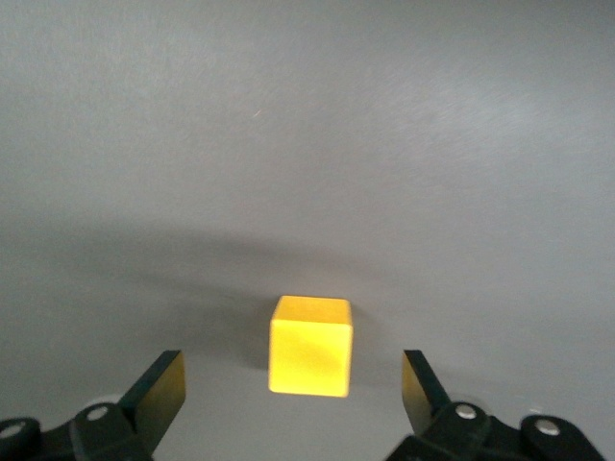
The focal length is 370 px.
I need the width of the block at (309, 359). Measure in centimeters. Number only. 5.3
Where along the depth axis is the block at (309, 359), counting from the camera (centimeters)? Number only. 23.7
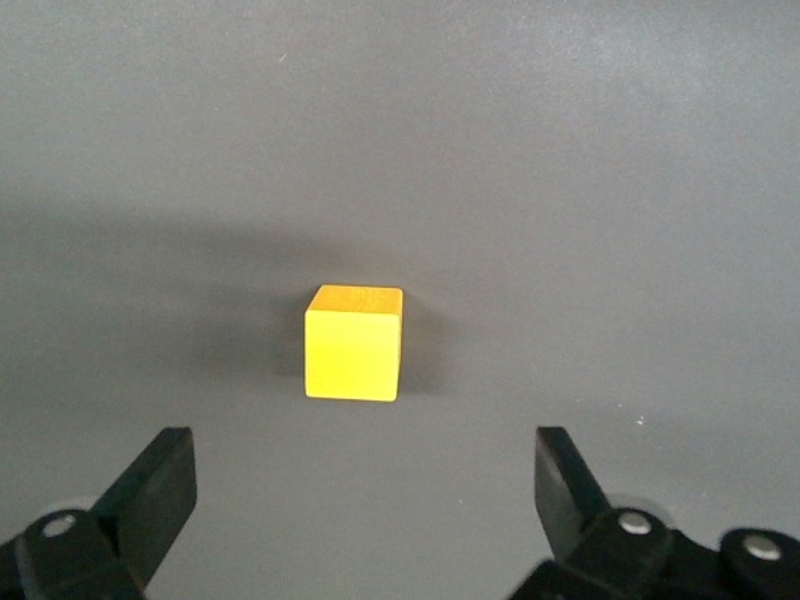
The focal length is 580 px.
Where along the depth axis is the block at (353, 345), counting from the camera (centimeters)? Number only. 31.0
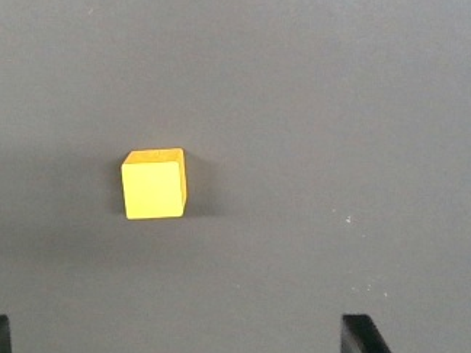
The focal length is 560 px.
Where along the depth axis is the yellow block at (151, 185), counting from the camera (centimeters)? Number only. 49.0
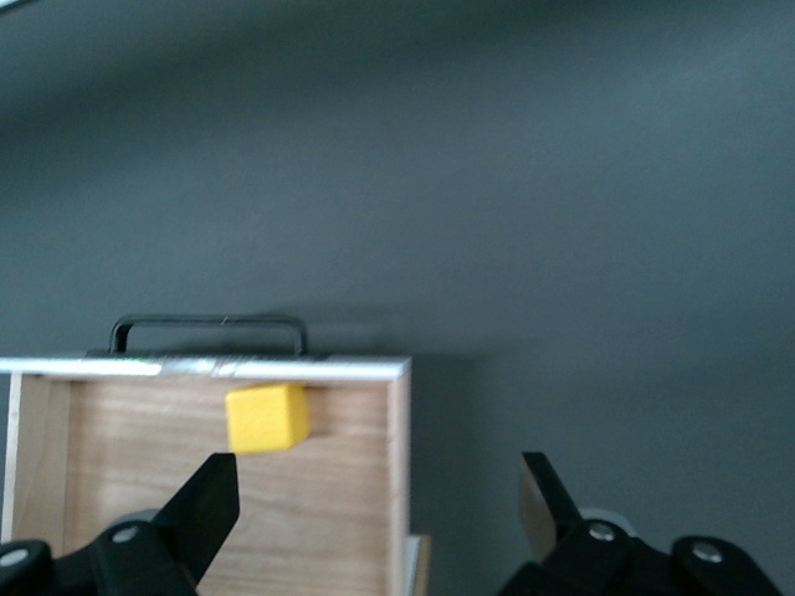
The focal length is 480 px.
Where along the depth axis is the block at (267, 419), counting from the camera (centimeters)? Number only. 38.0
